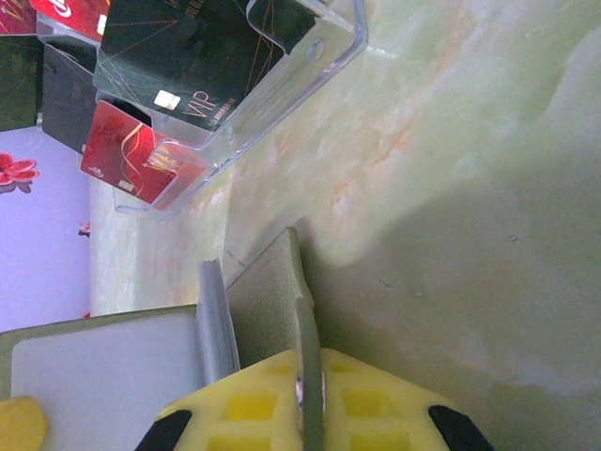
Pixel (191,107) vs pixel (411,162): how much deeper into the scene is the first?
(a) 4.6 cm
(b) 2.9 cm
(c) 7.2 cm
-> (c)
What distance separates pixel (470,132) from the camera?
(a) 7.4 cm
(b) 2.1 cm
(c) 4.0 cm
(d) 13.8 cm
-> (a)
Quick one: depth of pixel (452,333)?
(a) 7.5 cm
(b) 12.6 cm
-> (a)
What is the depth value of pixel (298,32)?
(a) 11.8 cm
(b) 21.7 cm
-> (a)
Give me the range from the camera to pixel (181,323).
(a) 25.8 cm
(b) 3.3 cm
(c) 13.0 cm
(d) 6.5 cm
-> (c)
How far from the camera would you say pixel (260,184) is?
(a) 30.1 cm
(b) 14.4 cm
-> (b)
